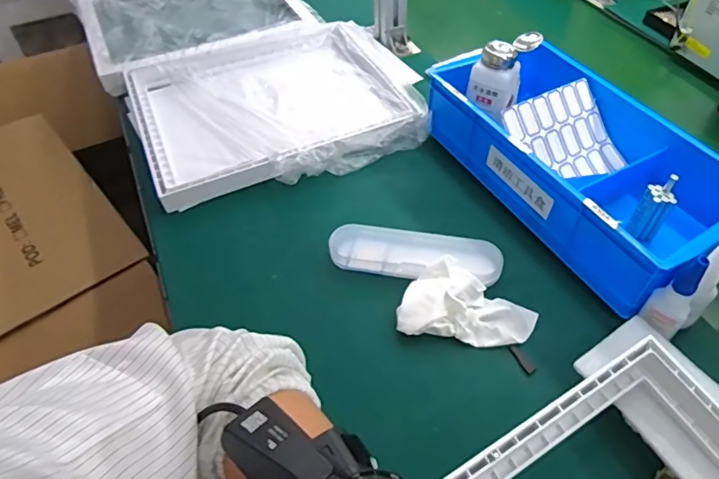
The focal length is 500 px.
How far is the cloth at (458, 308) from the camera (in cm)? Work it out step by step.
Opposite edges: (396, 314), (538, 314)
Real size ~ 13.5 cm
Apparent size = 538 - 396 = 142 px
Depth = focal length * real size / apparent size = 500 * 13.5 / 142 = 47.5 cm
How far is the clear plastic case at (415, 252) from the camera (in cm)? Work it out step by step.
Opposite edges: (327, 244), (503, 266)
Real size ~ 18.4 cm
Apparent size = sqrt((503 - 327)**2 + (266 - 244)**2) = 177 px
Depth = focal length * real size / apparent size = 500 * 18.4 / 177 = 52.0 cm
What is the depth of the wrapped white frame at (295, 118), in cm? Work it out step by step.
Opposite edges: (143, 145), (417, 73)
Real size ~ 39.3 cm
Apparent size = sqrt((417 - 143)**2 + (145 - 73)**2) = 283 px
Depth = focal length * real size / apparent size = 500 * 39.3 / 283 = 69.4 cm
